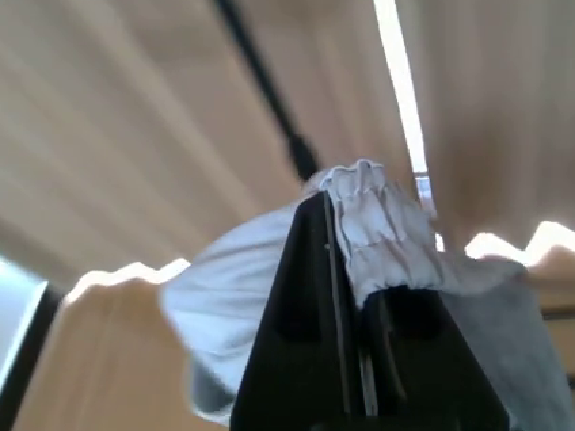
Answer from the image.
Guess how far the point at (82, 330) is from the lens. about 155.8 cm
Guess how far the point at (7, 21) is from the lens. about 72.5 cm
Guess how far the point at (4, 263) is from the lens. about 149.3 cm
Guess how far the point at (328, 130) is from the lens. about 87.5 cm
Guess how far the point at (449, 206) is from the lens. about 100.0 cm
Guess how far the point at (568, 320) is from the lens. about 100.3 cm
